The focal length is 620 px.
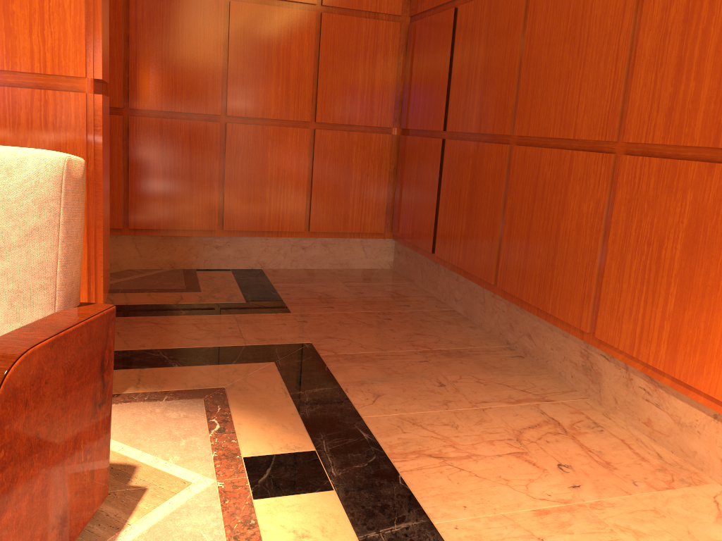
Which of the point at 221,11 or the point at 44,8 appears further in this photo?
the point at 221,11

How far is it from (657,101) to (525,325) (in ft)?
4.29

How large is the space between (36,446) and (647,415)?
81.9 inches

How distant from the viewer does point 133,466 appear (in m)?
1.92

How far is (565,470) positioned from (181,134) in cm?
323

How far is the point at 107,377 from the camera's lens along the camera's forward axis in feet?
5.36

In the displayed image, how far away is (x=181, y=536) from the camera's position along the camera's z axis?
1.62m

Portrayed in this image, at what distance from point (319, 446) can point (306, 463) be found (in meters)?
0.12

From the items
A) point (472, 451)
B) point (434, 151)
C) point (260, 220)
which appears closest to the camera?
point (472, 451)

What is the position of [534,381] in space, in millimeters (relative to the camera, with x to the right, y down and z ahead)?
(787, 618, 2839)

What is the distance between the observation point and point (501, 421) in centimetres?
241

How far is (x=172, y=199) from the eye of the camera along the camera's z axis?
4.29m

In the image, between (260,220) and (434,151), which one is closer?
(434,151)

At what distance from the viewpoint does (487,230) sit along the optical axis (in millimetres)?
3435

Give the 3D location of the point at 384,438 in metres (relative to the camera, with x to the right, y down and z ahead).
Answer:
(0.08, 0.68, 2.21)

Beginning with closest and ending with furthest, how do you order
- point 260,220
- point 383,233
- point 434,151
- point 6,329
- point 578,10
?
point 6,329 → point 578,10 → point 434,151 → point 260,220 → point 383,233

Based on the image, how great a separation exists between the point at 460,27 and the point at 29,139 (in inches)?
103

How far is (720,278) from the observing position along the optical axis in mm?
2016

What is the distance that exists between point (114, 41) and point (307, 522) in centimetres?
338

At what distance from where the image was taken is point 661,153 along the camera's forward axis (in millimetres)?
2287

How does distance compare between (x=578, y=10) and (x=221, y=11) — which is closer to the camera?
(x=578, y=10)

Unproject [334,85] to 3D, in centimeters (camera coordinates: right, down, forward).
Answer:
(-19, -115, 447)

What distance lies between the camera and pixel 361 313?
12.1ft
